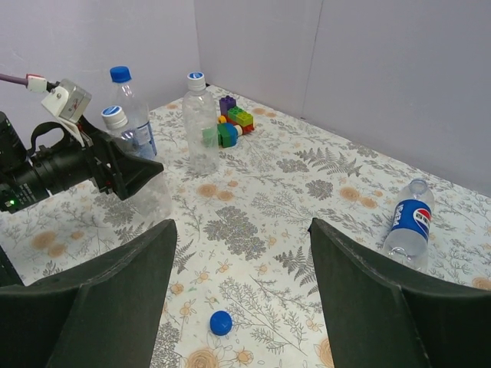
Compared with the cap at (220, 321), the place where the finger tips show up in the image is higher.
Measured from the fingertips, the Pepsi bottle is 15.5 in away.
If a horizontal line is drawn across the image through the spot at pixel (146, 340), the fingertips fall above it.
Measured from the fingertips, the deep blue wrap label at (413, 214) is 17.0 in away.
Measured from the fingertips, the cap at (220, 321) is 11.9 in away.
